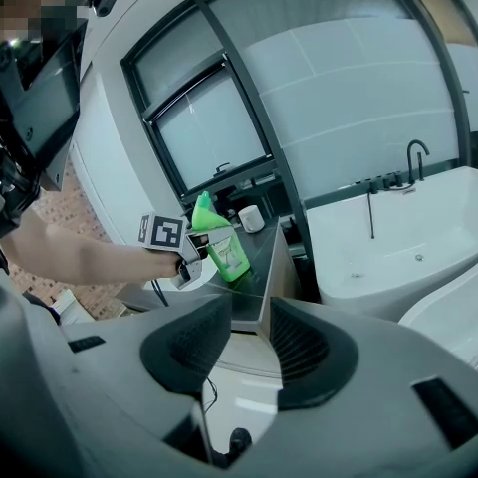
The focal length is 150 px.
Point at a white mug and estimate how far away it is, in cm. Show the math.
Location: (252, 222)
Edges: (246, 207), (256, 231)
Span in the image = √((256 - 246)² + (231 - 207)²) = 26 px
Actual span ≈ 10.2 cm
Distance from the camera = focal length × actual span / span in the image = 150 × 10.2 / 26 = 58.8 cm
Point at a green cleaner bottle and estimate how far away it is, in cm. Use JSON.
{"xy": [228, 256], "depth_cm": 37.4}
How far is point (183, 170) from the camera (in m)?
1.226
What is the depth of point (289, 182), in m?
1.003
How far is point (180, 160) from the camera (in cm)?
118.6
